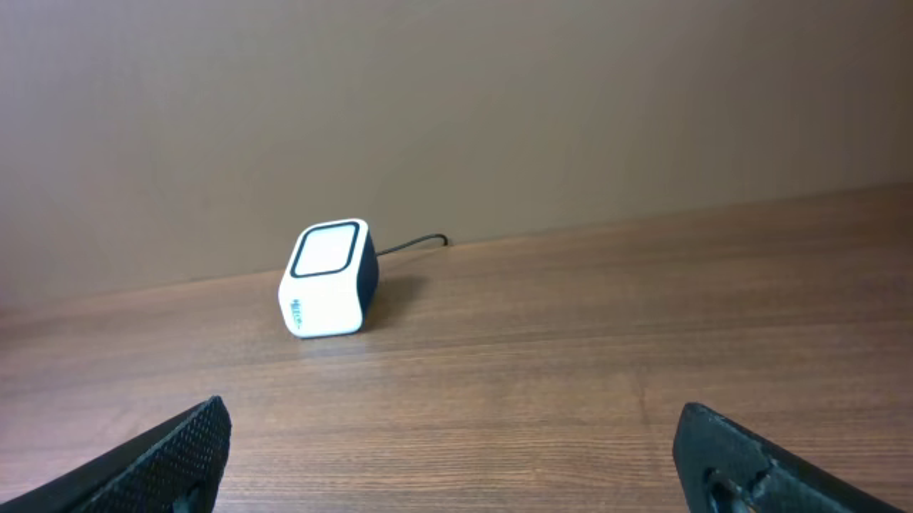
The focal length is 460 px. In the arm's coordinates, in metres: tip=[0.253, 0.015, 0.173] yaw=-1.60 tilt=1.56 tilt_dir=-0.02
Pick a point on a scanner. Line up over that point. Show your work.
Scanner: at (330, 275)
Going straight down, the gripper lands: below the picture
Gap right in the picture ~ -0.162 m
Gap up in the picture ~ 0.359 m
Picture right, in the arm's axes = (cos(yaw), sin(yaw)) = (cos(-1.60), sin(-1.60)) = (-0.029, -1.000)
Picture up, in the arm's axes = (-sin(yaw), cos(yaw)) = (1.000, -0.029)
Move = gap right * picture right + gap up * picture up = -0.162 * (-0.029, -1.000) + 0.359 * (1.000, -0.029) = (0.364, 0.152) m
Target = tip + move = (0.253, 0.015) + (0.364, 0.152) = (0.617, 0.167) m
Distance to move = sqrt(0.364**2 + 0.152**2) = 0.394 m
Already lined up (within 0.02 m)? 0.394 >= 0.02, so no
